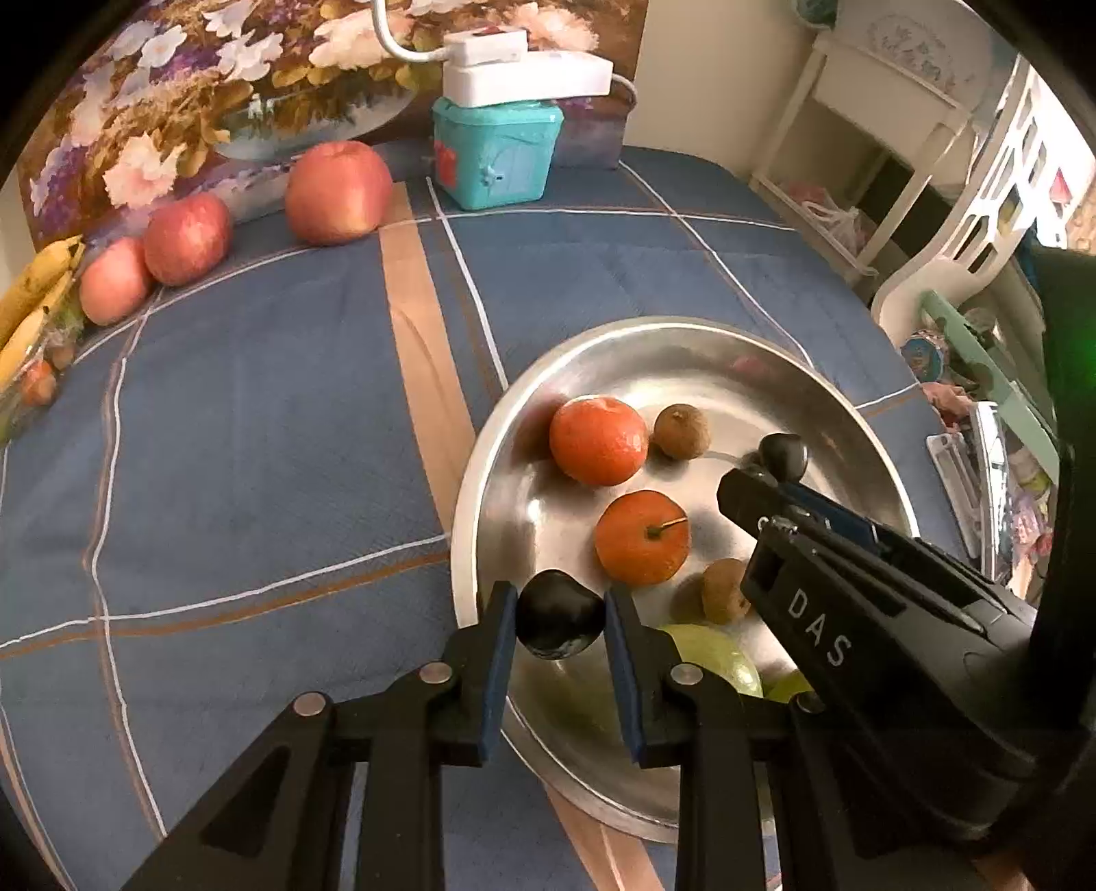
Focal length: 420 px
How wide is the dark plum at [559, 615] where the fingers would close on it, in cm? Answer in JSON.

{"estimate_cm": 2.5}

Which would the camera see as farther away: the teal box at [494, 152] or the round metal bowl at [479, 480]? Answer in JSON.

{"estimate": "teal box"}

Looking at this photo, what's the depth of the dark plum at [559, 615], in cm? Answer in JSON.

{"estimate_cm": 10.7}

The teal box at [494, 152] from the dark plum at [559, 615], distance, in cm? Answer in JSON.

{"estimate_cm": 27.5}

